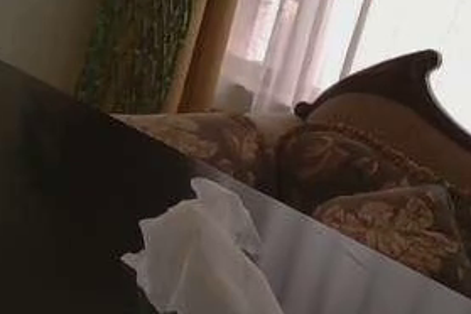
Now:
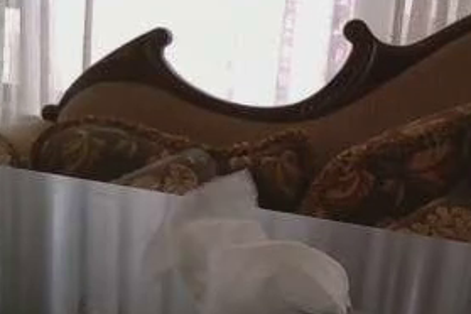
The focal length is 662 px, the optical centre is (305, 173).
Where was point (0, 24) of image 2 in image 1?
[278, 12]
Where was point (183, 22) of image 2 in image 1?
[452, 49]
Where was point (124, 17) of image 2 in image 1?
[394, 29]
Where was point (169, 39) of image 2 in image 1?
[438, 63]
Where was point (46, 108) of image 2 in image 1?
[299, 105]
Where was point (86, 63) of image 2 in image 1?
[348, 66]
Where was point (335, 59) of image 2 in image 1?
out of view
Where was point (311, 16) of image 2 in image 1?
out of view
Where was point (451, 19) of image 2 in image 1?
out of view
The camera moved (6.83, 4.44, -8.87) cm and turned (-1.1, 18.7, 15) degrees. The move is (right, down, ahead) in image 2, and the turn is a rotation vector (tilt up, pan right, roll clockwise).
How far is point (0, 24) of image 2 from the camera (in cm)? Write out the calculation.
Same point in image 1: (278, 12)
Lens distortion: small
Without the rotation = (278, 12) rotated by (1.1, -18.7, -15) degrees = (4, 28)
Disparity in x = 4 − 0 = 4 px, too small to triangulate
Depth by eye ≈ 255.5 cm
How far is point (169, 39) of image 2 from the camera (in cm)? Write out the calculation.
Same point in image 1: (438, 63)
Lens distortion: small
Without the rotation = (438, 63) rotated by (1.1, -18.7, -15) degrees = (188, 48)
Disparity in x = 188 − 169 = 19 px
Pixels from centre = 188 − 305 = -117 px
Depth = (focal length × move right − pixels from centre × move ahead) ÷ disparity = (662 × 6.83 − (-117) × (-8.87)) ÷ 19 = (4521.46 − 1037.79) ÷ 19 = 3483.67 ÷ 19 = 183.4 cm
